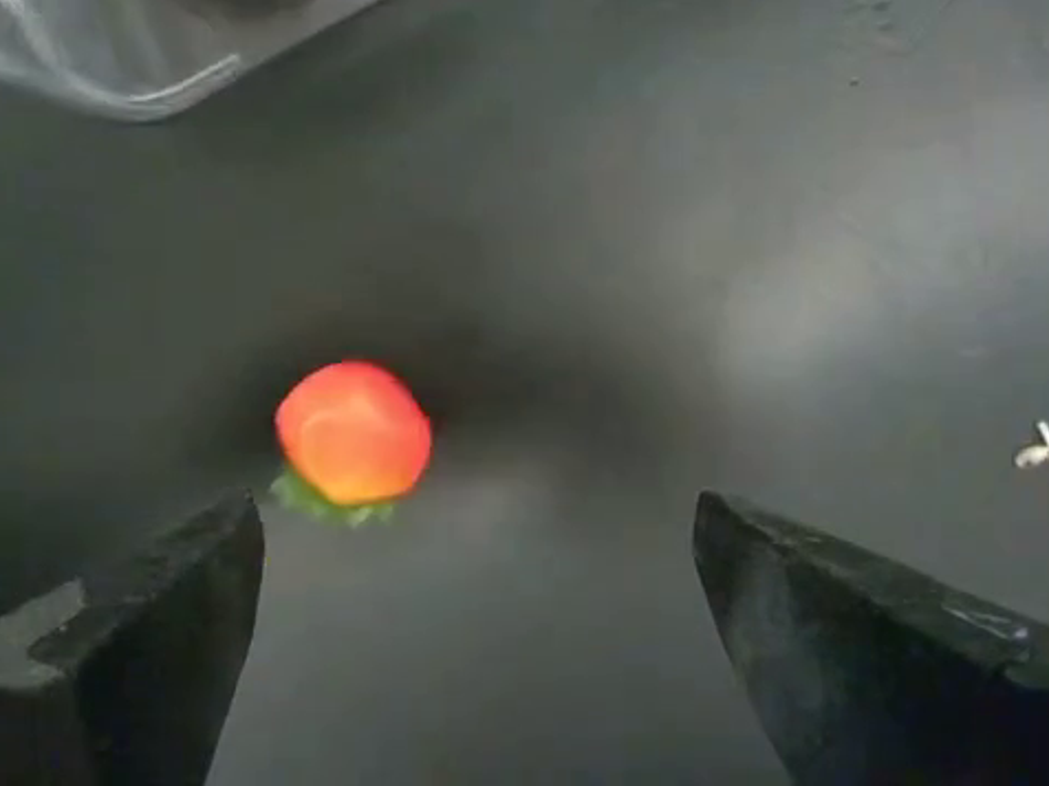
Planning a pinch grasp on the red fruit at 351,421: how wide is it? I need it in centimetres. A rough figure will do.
3 cm
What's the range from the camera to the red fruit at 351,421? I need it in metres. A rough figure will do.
0.15 m
